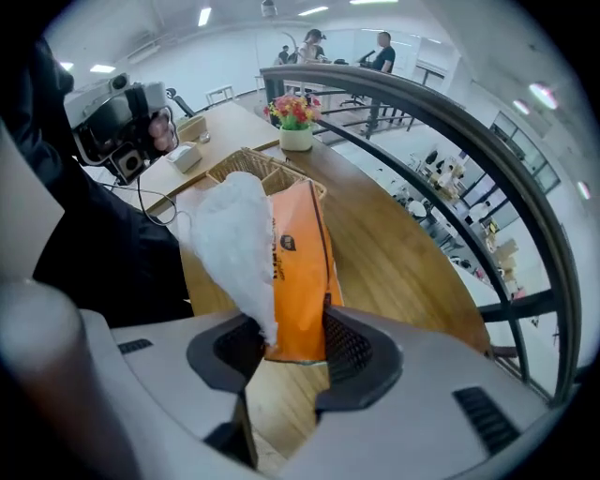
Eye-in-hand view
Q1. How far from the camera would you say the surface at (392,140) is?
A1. 1.819 meters

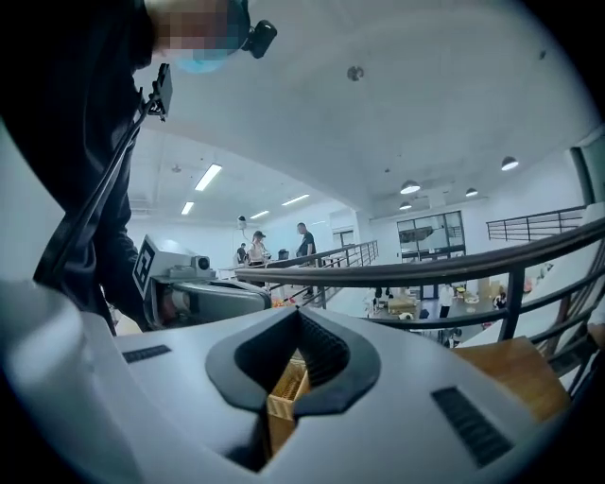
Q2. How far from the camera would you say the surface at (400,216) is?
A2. 6.463 meters

